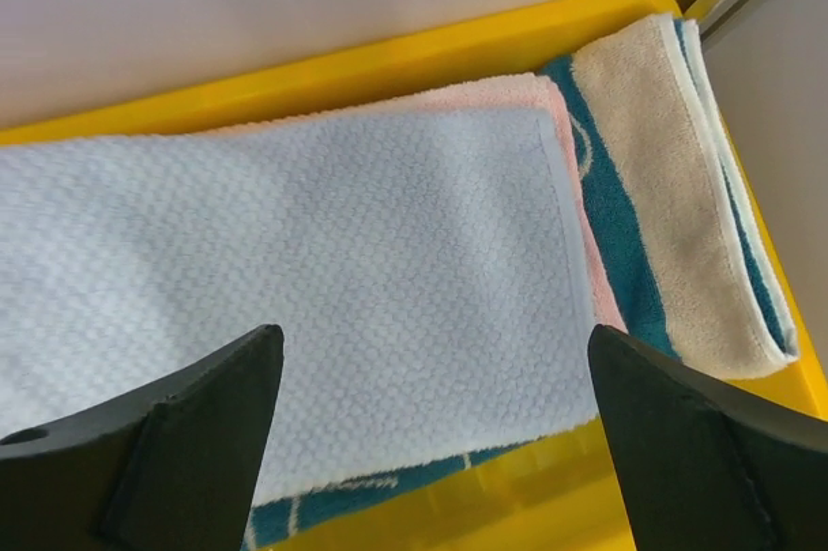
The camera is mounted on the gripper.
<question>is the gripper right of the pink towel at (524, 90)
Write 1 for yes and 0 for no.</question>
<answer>0</answer>
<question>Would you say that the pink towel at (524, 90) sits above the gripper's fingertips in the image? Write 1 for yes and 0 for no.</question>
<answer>1.</answer>
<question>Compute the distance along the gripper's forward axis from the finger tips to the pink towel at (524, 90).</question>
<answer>About 11.8 cm along the axis.</answer>
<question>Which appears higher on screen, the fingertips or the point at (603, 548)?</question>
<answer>The fingertips are higher in the photo.</answer>
